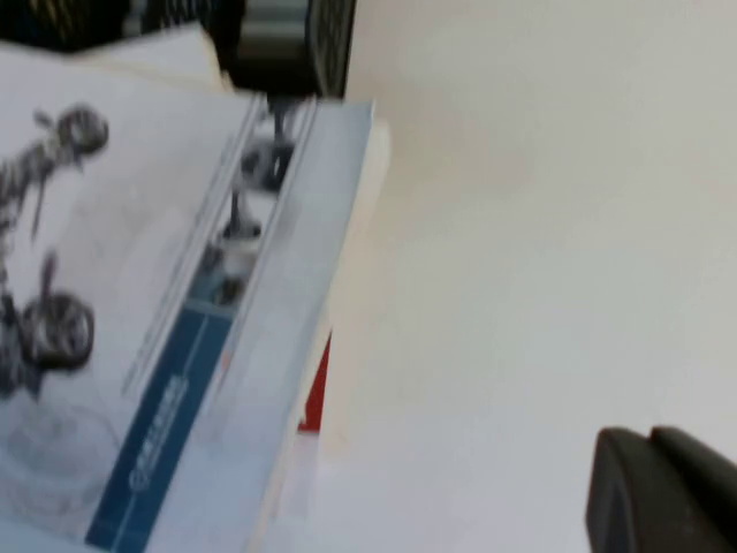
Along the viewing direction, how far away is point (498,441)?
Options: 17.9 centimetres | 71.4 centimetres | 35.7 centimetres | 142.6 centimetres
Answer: 35.7 centimetres
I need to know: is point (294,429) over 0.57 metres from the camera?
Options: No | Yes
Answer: No
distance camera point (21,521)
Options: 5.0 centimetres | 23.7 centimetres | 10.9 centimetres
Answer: 23.7 centimetres
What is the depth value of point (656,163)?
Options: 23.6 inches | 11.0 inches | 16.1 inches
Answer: 16.1 inches
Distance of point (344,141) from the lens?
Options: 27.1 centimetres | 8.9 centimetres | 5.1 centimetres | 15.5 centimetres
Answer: 27.1 centimetres
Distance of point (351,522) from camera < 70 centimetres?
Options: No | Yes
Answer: Yes
